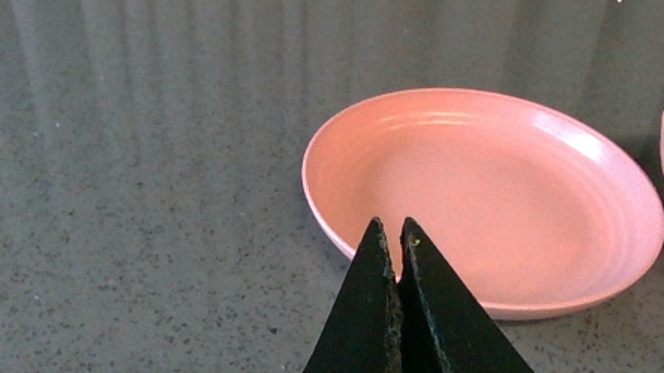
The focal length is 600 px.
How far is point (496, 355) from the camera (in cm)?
6.9
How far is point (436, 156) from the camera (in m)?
0.39
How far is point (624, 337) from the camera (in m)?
0.27
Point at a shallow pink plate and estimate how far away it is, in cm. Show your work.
Position in the image: (544, 216)
Edge pixels: (320, 129), (649, 265)
Size in the image = sqrt((649 - 320)^2 + (265 - 129)^2) = 356 px
Physical size ≈ 19.0 cm
Depth = focal length * physical size / size in the image = 600 * 19.0 / 356 = 32.0 cm
